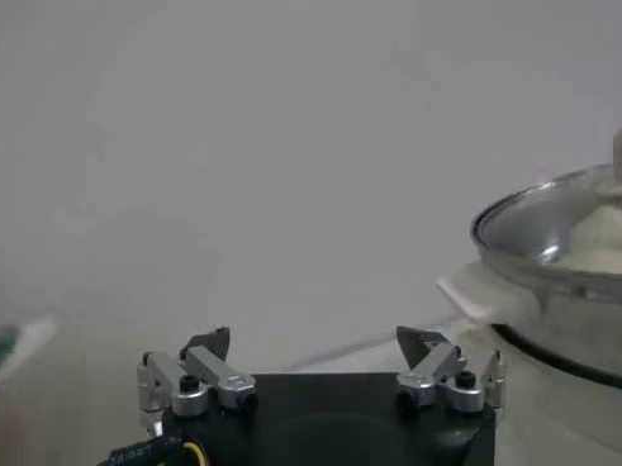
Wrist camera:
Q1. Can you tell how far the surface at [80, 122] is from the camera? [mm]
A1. approximately 578 millimetres

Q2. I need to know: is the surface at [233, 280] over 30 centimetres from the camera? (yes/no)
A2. yes

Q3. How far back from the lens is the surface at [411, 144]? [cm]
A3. approximately 60.9 centimetres

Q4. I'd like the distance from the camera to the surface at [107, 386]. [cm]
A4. approximately 66.0 centimetres

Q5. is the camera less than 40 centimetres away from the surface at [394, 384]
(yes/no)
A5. yes

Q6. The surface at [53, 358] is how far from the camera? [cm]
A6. approximately 64.8 centimetres

